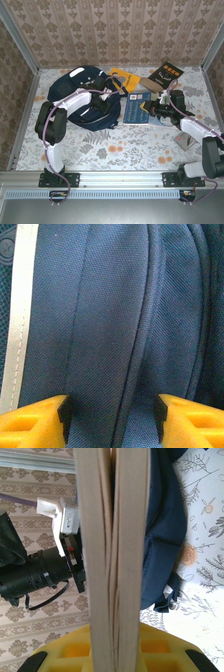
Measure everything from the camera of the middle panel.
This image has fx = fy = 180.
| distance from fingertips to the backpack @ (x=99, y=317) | 4.4 centimetres |
